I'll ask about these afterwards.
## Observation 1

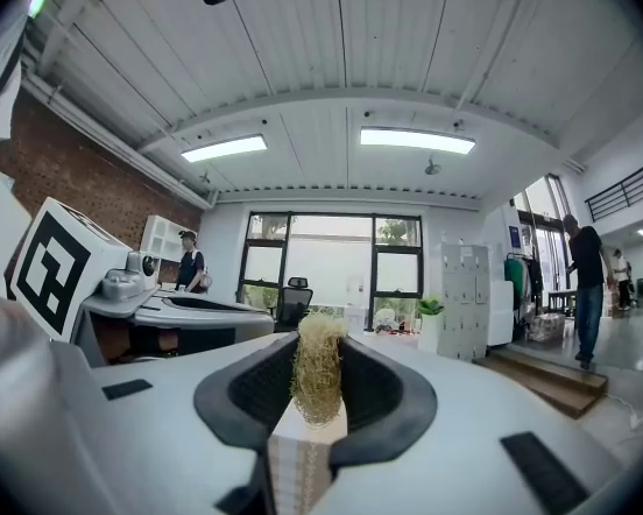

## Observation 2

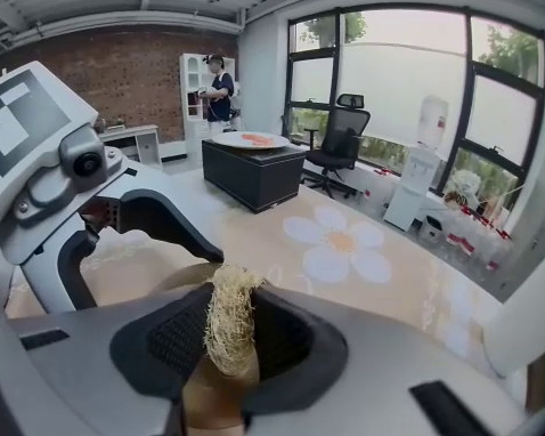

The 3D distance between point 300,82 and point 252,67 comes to 1.0 meters.
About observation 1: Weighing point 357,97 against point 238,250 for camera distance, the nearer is point 357,97.
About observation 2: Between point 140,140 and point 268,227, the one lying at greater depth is point 140,140.
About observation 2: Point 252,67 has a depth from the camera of 2.5 meters.
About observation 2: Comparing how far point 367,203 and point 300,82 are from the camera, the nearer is point 367,203.
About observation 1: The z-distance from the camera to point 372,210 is 3.2 meters.
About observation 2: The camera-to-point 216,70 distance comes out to 1.6 meters.
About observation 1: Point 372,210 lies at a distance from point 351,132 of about 1.6 meters.
